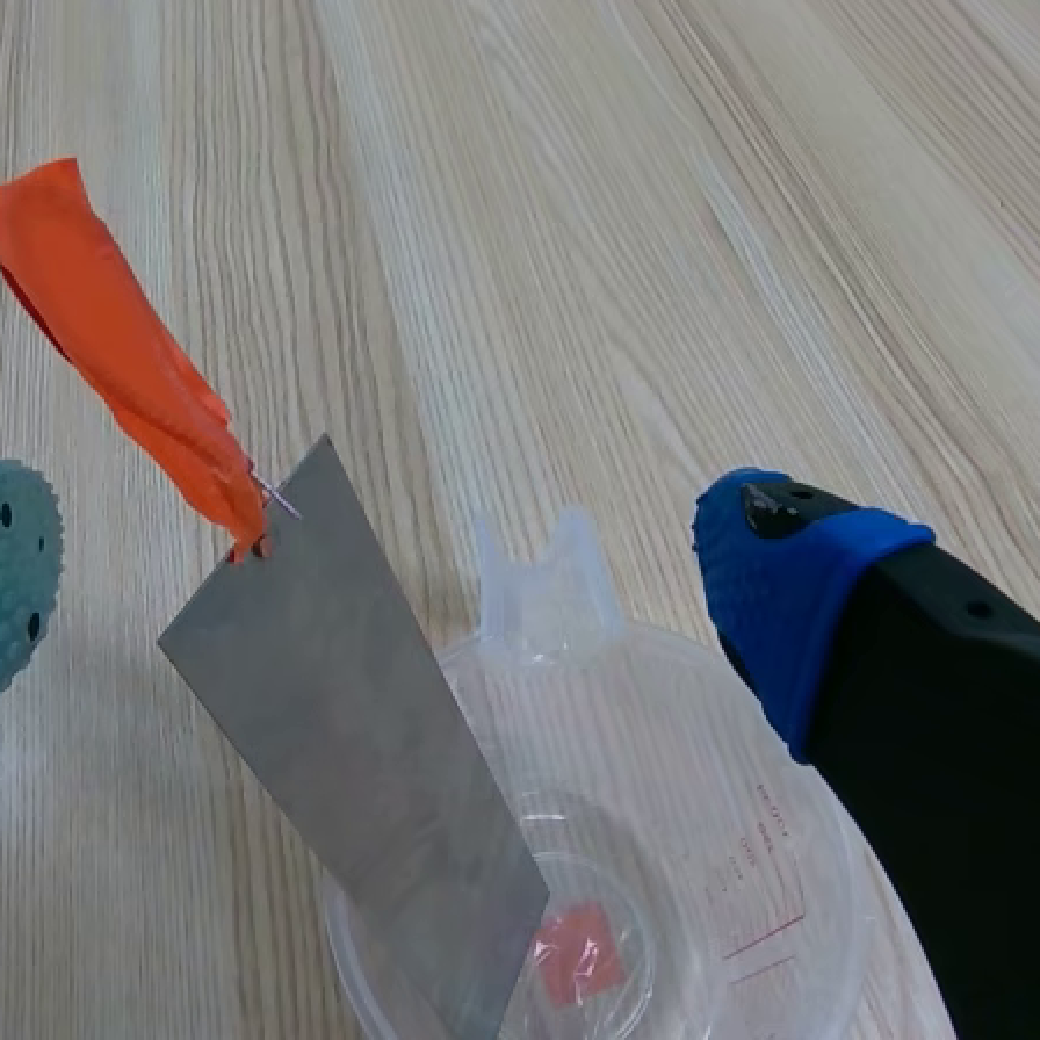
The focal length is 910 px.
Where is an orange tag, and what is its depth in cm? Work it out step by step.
Position in the image: (59, 256)
Opposite edges: (10, 182), (264, 511)
Size in pixels = sqrt((264 - 10)^2 + (511 - 182)^2) = 416 px
Physical size: about 5.0 cm
Depth = focal length * physical size / size in pixels = 910 * 5.0 / 416 = 10.9 cm
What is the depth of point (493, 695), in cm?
26.1
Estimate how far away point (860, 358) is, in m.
0.33
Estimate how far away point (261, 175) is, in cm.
38.8
